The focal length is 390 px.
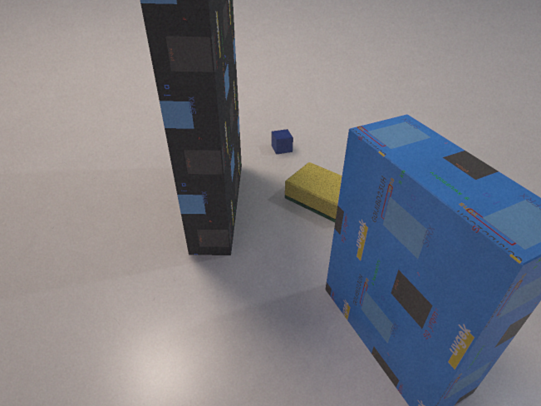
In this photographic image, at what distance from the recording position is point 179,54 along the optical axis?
32.7cm

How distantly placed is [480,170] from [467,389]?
199 millimetres

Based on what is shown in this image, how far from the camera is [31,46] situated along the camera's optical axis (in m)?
1.082

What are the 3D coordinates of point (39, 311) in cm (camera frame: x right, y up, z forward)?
(-24.9, -11.7, 42.7)

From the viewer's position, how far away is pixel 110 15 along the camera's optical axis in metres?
1.334

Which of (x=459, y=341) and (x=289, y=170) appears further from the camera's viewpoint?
(x=289, y=170)

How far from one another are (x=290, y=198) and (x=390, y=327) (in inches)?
10.54

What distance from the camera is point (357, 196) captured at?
1.077 feet

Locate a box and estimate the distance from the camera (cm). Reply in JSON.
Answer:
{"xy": [439, 259], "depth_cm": 25.8}

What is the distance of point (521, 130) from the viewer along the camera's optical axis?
0.740m

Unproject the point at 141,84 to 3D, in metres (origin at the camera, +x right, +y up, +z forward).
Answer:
(-0.296, 0.273, 0.891)

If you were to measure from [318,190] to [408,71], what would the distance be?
1.992ft

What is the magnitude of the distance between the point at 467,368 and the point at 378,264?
0.324 feet

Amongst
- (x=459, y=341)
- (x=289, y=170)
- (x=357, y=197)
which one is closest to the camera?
(x=459, y=341)

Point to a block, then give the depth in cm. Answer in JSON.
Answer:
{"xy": [282, 141], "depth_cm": 65.3}

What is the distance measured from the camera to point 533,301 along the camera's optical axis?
10.13 inches

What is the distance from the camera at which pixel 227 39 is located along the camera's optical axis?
42.4 centimetres

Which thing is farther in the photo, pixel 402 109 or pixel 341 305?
pixel 402 109

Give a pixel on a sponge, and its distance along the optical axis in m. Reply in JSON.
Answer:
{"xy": [315, 190], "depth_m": 0.537}

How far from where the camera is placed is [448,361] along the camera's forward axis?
28.0 centimetres
